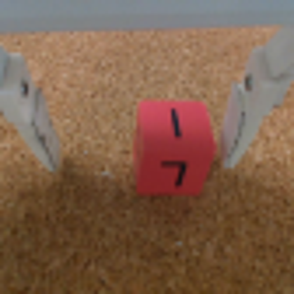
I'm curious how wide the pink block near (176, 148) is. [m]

approximately 0.037 meters

